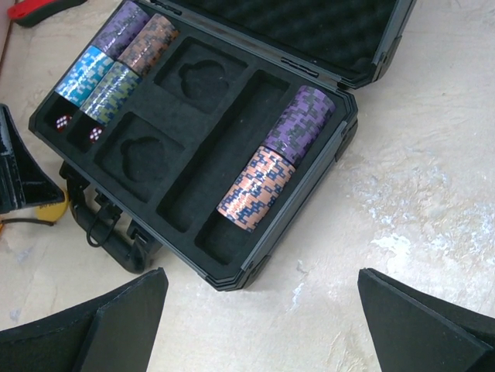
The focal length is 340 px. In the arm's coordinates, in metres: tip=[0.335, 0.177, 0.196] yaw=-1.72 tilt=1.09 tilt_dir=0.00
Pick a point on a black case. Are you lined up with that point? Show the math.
Black case: pixel (166, 159)
Going straight down, the gripper lands at: (317, 291)
Gap right in the image ≈ -0.141 m
Gap up in the image ≈ 0.132 m
Image right, in the arm's axes = (cos(yaw), sin(yaw)) = (cos(-1.72), sin(-1.72)) = (-0.149, -0.989)
Image up, in the arm's axes = (-sin(yaw), cos(yaw)) = (0.989, -0.149)
Move = gap right · image right + gap up · image up = -0.141 · (-0.149, -0.989) + 0.132 · (0.989, -0.149) = (0.152, 0.120) m
New position = tip + move = (0.335, 0.177) + (0.152, 0.120) = (0.487, 0.297) m
Distance to move = √(0.152² + 0.120²) = 0.194 m
Lined up (within 0.02 m)? 0.194 ≥ 0.02, so no
